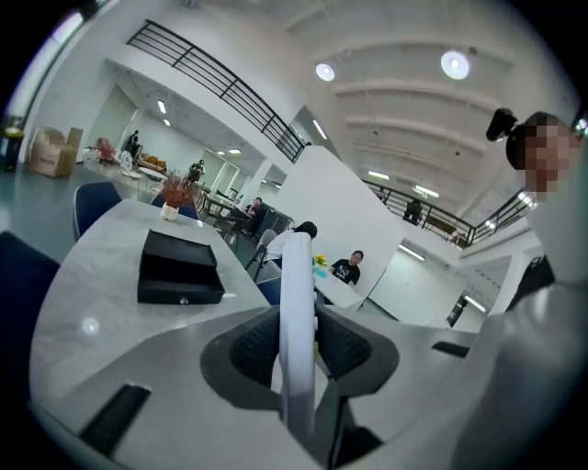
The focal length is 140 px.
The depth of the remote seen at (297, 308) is 0.09 meters.
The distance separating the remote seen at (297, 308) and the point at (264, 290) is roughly 0.69 meters.
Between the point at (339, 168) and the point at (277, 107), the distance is 2.59 meters.
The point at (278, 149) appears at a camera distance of 3.81 meters.
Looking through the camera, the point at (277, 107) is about 3.12 meters away.
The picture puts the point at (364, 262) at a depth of 2.51 meters.
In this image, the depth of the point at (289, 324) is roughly 0.08 meters.
